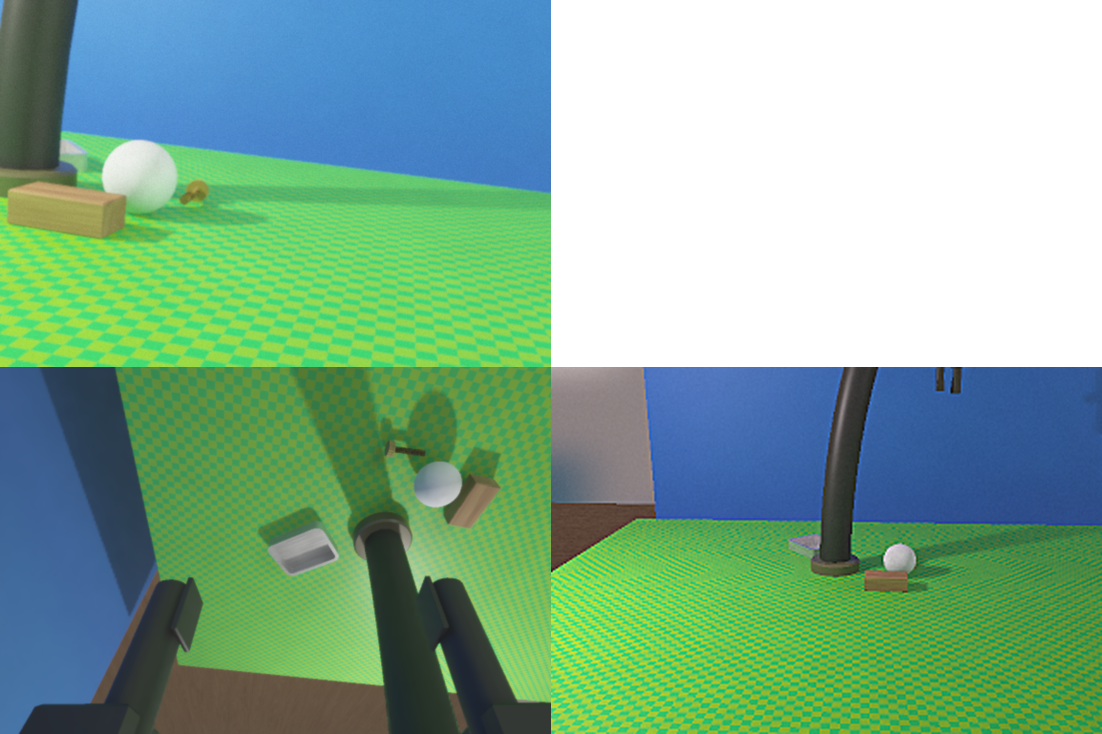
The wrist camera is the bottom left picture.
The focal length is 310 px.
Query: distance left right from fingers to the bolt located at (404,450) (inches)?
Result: 4.7in right.
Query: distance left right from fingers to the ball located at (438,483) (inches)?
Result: 6.2in right.
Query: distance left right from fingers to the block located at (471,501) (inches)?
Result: 8.7in right.
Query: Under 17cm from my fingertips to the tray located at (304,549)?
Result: Nope.
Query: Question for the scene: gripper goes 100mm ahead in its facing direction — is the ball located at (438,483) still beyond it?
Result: Yep.
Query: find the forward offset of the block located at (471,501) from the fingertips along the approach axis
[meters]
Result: 0.278m.
